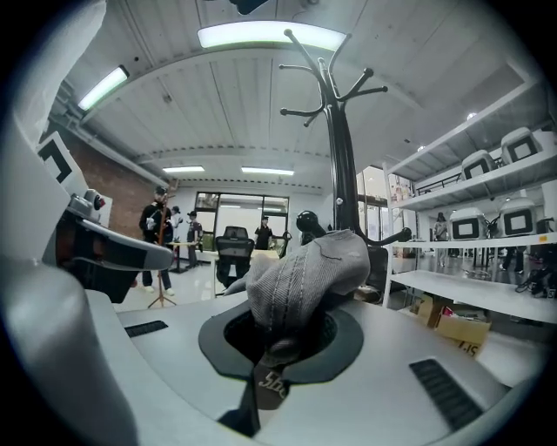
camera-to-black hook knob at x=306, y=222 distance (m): 0.12
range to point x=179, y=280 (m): 2.22
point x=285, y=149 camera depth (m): 2.54
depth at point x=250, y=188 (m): 4.10
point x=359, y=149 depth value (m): 2.22
